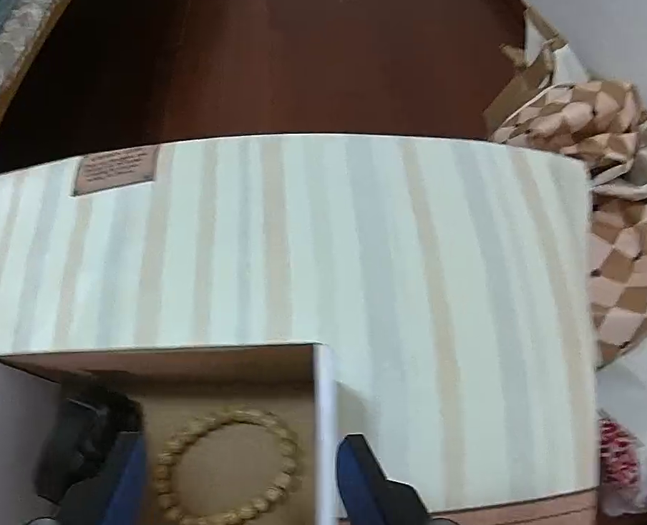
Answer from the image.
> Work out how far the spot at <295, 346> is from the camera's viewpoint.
17.8 cm
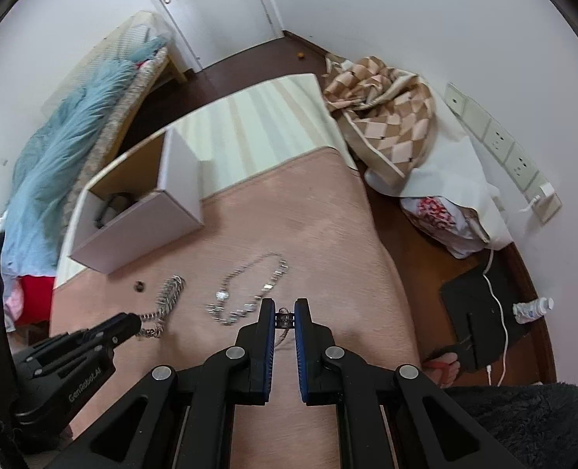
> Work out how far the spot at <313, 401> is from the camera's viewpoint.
6.0 cm
